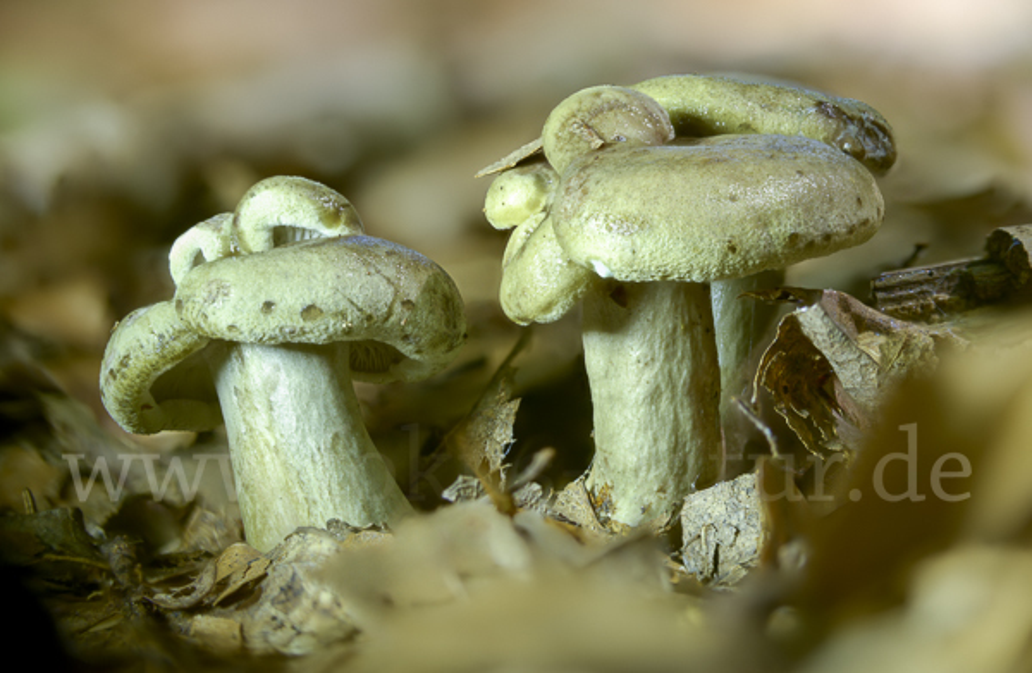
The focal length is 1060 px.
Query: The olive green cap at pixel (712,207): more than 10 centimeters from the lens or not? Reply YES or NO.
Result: YES
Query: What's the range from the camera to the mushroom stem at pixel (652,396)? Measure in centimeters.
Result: 20.4
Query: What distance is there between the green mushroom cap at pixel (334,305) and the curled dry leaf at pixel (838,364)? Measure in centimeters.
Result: 8.5
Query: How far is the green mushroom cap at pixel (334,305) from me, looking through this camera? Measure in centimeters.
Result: 17.7
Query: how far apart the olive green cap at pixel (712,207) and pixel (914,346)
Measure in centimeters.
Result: 4.7
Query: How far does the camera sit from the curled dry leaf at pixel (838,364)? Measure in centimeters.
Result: 17.6
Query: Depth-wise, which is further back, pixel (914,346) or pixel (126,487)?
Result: pixel (126,487)
